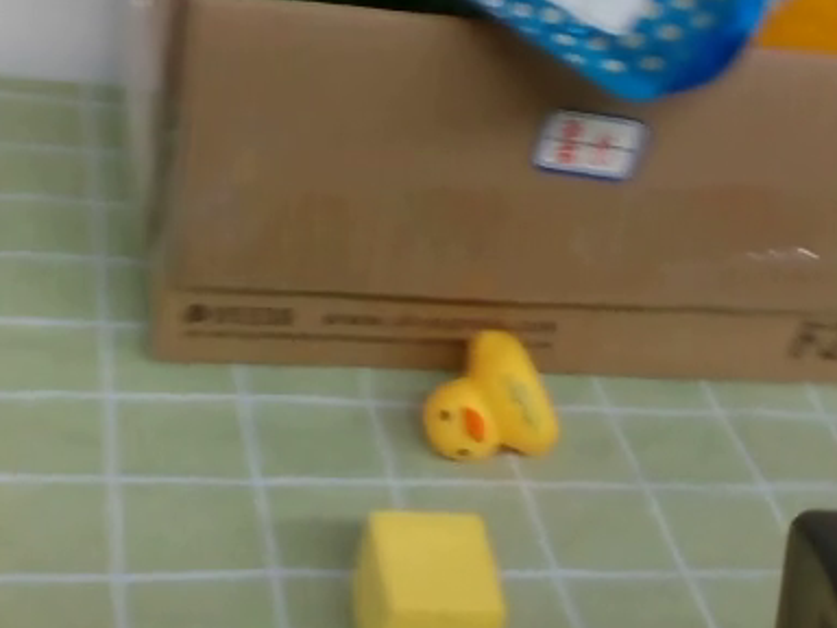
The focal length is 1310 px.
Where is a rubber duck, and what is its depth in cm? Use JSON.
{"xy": [493, 408], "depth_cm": 47.4}
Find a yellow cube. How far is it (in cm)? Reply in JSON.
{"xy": [430, 605], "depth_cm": 38.3}
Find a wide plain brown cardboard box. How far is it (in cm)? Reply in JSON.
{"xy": [347, 206], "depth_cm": 45.8}
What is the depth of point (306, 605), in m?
0.419
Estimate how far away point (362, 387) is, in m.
0.512
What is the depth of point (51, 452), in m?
0.449
